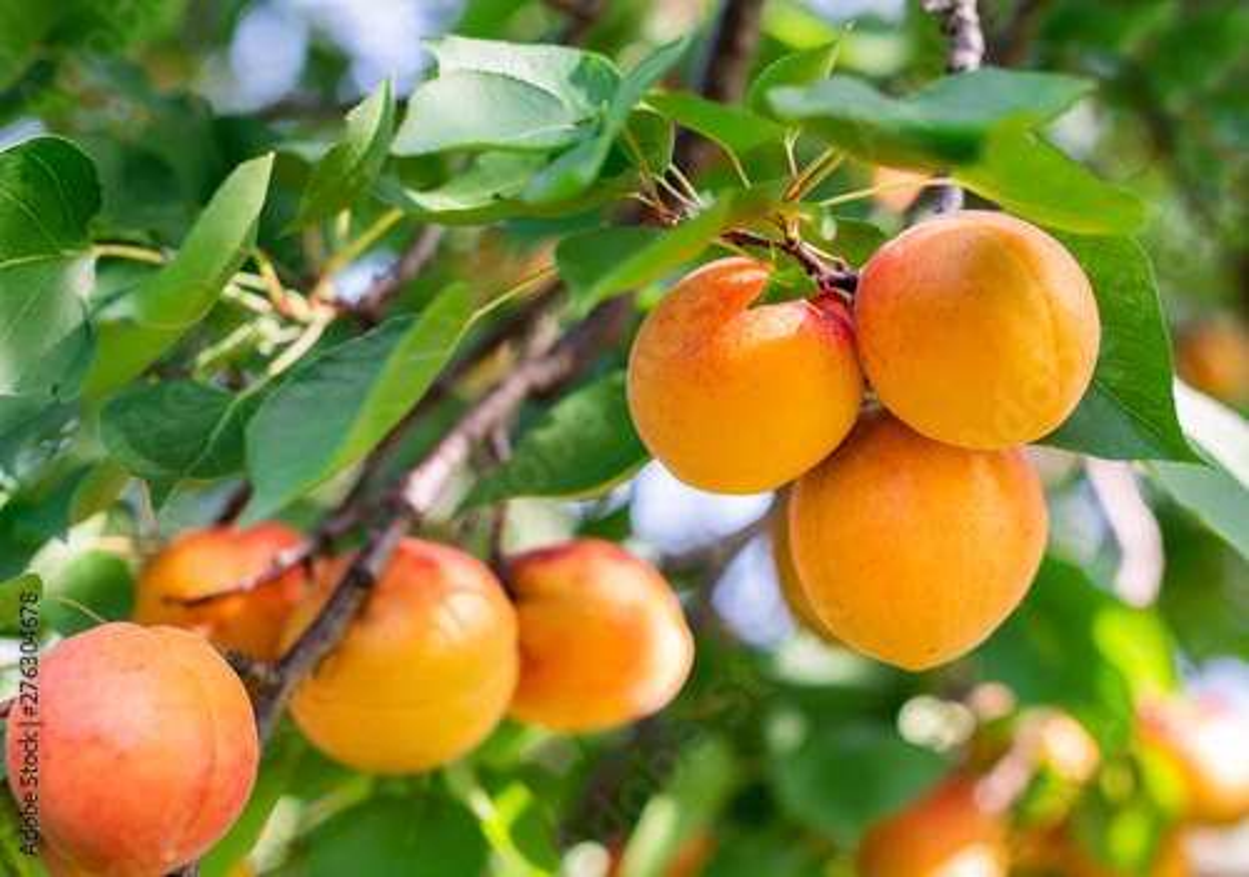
Is the brown branch at (x=430, y=488) farther from the camera than the apricot at (x=915, y=540)?
a: Yes
b: No

a

Now find how far the brown branch at (x=430, y=488) is from the apricot at (x=915, y=540).
a: 8.3 centimetres
b: 13.5 centimetres
c: 5.1 centimetres

b

How much distance separates the camera from the thin twig at (x=803, y=258)?
a: 16.4 centimetres
b: 32.4 centimetres

b

How far does the camera sit from the cluster of apricot at (x=898, y=460)?
a: 32.2 centimetres
b: 18.6 centimetres
c: 10.8 centimetres

a

depth check: point (x=618, y=460) beyond point (x=743, y=356)?
a: No
b: Yes

b

Give me the depth of point (x=840, y=493).
a: 20.9 centimetres
b: 32.5 centimetres

b

26 centimetres — is point (x=313, y=658) closer than that to the camera?
a: Yes
b: No

b

